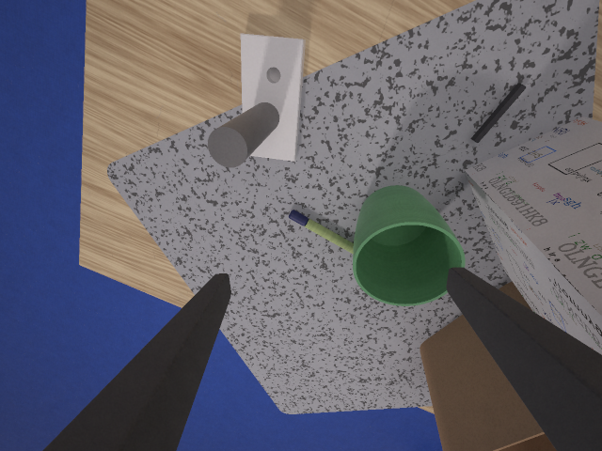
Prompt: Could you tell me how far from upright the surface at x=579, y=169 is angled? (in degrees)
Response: 0°

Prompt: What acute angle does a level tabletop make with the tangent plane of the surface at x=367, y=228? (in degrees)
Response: 88°

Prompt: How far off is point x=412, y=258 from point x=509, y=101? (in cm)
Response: 10.1cm

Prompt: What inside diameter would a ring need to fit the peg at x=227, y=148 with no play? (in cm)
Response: 1.6cm

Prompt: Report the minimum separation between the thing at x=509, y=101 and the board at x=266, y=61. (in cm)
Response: 9.8cm

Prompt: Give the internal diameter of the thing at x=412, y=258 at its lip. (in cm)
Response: 5.2cm

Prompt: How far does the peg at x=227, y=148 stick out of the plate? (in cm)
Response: 6.2cm

